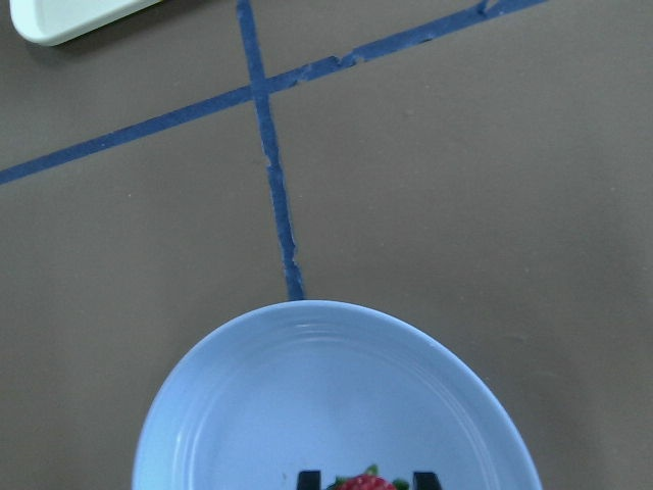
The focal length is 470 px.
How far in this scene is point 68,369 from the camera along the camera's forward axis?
0.980 ft

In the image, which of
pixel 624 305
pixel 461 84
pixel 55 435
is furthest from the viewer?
pixel 55 435

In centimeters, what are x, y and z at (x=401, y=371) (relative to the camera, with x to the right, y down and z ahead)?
(3.6, 6.2, 23.1)

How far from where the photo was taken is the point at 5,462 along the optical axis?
306mm

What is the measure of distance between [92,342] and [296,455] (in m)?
0.149

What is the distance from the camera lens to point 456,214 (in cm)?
23.9

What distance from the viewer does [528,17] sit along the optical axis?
238 millimetres

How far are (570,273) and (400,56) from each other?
0.463 feet

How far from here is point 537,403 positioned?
21.8 centimetres

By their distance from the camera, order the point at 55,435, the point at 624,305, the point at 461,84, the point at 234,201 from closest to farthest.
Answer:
the point at 624,305
the point at 461,84
the point at 234,201
the point at 55,435

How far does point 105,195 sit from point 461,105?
224 millimetres

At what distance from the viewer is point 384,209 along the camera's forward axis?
25.0 centimetres

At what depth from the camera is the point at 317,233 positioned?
10.21 inches

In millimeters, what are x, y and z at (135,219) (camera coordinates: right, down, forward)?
(-120, -15, 295)

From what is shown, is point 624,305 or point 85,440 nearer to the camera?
point 624,305

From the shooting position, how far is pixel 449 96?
0.245 metres

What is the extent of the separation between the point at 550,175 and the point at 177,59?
229mm

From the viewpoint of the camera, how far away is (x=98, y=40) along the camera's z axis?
1.036ft

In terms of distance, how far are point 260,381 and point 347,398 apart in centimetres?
4.8

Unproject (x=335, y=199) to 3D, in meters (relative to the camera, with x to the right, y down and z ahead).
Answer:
(0.004, -0.024, 0.258)

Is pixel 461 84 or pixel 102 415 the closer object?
pixel 461 84

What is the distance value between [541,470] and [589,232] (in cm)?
11.2

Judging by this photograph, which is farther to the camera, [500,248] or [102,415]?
[102,415]
